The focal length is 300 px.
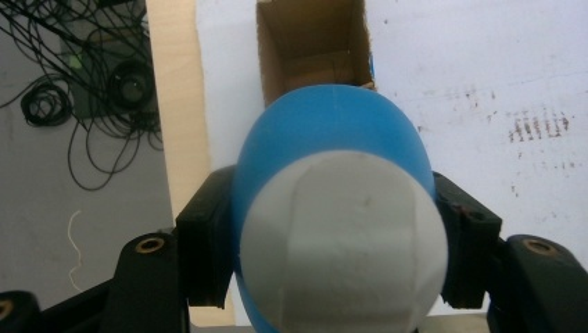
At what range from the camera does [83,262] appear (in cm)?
131.1

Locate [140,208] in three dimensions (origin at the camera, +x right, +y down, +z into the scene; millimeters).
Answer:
(-645, 175, 1258)

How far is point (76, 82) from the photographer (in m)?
1.20

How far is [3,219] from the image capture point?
135.9cm

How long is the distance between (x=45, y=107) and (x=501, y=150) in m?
1.62

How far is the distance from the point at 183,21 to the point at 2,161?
146.4cm

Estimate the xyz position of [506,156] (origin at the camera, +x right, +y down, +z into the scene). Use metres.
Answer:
(0.280, -0.014, 0.394)

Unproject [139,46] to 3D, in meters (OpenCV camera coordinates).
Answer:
(-0.589, -0.458, 1.136)

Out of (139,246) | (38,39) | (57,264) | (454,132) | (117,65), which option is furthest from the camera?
(57,264)

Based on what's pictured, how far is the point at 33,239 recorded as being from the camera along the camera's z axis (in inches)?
52.75

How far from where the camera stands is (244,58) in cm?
44.8

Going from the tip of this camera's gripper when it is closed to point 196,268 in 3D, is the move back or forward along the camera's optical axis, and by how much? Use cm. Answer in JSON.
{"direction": "back", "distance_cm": 4.1}

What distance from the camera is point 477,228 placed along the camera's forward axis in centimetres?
7.1

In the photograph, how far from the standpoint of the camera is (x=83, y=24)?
1.17 meters

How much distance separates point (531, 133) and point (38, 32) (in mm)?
1661

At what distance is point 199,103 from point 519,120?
45.4 centimetres

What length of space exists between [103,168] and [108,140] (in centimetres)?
12.2

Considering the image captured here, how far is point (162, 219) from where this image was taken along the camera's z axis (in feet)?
4.07

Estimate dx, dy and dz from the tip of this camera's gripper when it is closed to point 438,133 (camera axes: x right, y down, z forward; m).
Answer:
(0.185, -0.052, 0.290)

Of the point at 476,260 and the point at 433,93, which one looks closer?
the point at 476,260

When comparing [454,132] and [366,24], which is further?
[454,132]

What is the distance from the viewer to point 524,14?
0.39 metres

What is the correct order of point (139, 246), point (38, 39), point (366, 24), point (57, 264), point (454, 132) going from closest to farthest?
point (139, 246), point (366, 24), point (454, 132), point (38, 39), point (57, 264)

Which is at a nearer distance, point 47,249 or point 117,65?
point 117,65

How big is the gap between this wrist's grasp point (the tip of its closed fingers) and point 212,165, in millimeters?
372

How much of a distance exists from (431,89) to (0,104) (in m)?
1.78

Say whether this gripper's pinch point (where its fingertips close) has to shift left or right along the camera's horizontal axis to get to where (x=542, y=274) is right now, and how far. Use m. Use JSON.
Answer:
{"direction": "right", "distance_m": 0.040}
